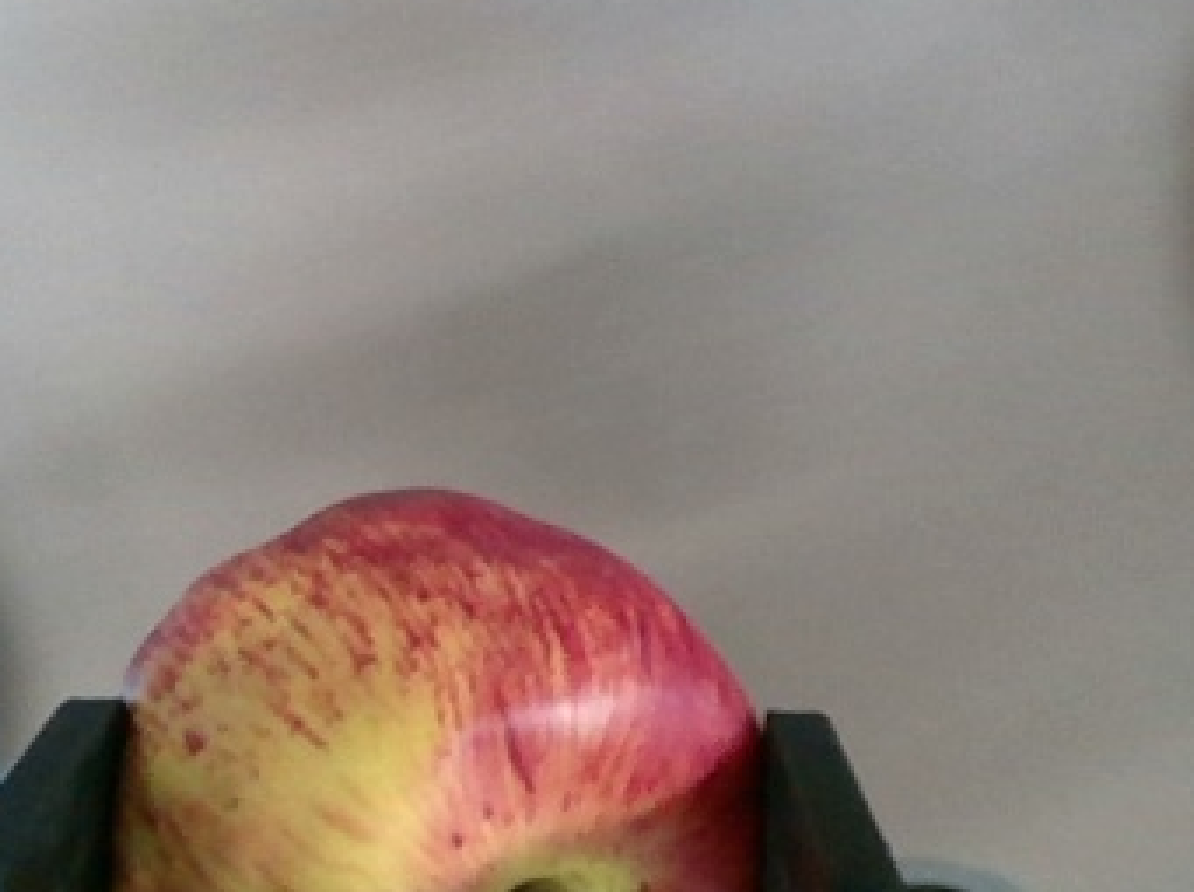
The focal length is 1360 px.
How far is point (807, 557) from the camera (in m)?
0.371
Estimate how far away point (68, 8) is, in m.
0.293
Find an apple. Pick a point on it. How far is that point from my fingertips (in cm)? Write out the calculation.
Where the fingertips would meet: at (444, 810), depth ≈ 16.4 cm
Apple: at (435, 827), depth ≈ 11.9 cm
Ahead = object depth - fingertip depth = 11.9 - 16.4 = -4.5 cm
Right of the fingertips ≈ 0.2 cm
Down from the fingertips ≈ -1.6 cm
Distance = √(ahead² + right² + down²) = √((-4.5)² + 0.2² + (-1.6)²) = 4.8 cm
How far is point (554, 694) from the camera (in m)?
0.125
